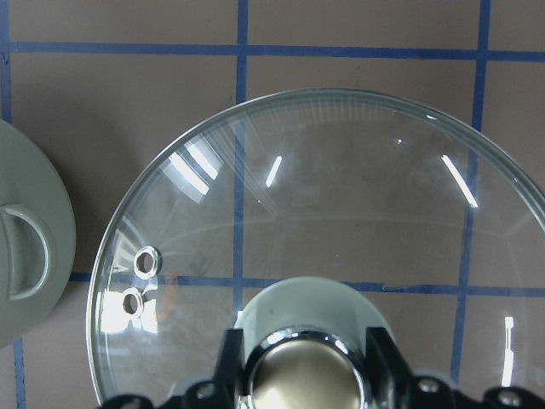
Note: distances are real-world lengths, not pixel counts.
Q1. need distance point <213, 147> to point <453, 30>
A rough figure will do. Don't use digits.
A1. Twelve inches

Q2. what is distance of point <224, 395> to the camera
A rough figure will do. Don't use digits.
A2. Four inches

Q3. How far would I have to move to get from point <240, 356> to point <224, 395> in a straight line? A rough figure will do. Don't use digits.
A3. One inch

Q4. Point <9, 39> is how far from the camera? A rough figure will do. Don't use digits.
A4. Sixteen inches

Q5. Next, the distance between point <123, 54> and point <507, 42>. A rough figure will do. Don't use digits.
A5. Fifteen inches

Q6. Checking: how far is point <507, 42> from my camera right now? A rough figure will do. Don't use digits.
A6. Fifteen inches

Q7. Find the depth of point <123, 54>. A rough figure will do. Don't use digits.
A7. Fifteen inches

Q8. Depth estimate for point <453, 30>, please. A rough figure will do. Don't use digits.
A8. Fifteen inches

